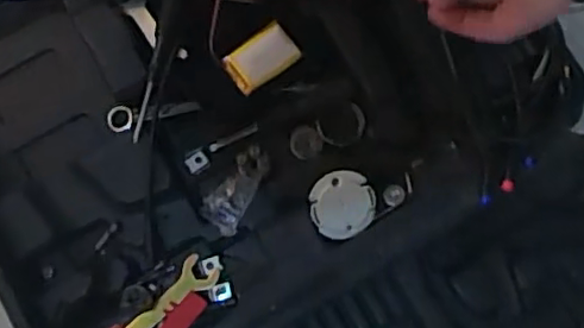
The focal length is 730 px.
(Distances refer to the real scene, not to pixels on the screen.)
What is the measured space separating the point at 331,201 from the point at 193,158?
105 mm

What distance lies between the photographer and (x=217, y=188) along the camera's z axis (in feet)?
1.727

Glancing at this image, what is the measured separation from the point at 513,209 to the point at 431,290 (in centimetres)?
8.4

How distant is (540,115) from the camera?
1.651 ft

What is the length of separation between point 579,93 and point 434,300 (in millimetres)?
173

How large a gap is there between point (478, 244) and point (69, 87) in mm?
319

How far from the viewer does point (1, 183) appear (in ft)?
1.711

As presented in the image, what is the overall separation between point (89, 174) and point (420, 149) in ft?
0.780

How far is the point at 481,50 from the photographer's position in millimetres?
526

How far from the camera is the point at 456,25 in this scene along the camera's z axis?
43.2cm

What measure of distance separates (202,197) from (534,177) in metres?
0.239

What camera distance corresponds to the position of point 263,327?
1.581 feet

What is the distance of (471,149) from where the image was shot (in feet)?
1.727

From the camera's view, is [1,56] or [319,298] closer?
[319,298]

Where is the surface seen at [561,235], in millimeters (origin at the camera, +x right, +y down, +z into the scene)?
(191, 51, 517)

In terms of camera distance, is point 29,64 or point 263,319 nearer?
point 263,319

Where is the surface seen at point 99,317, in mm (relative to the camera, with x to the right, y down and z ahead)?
(-133, 107, 509)

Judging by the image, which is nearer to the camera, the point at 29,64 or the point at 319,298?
the point at 319,298

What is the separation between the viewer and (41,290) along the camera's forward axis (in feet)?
1.646

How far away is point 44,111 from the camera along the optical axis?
54.4 cm

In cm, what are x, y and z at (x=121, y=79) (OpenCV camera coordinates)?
(-12.4, -6.2, 53.3)
